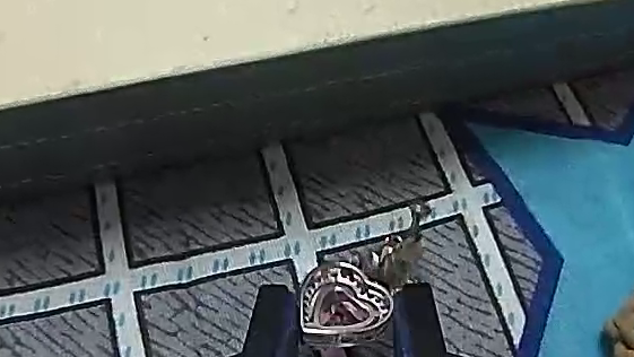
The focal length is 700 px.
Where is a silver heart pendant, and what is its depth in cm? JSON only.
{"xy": [348, 310], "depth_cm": 13.4}
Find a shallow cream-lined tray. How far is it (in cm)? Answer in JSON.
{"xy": [41, 29], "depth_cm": 16.9}
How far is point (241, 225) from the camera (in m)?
0.148
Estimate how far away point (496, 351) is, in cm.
13.8
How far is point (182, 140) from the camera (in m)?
0.144
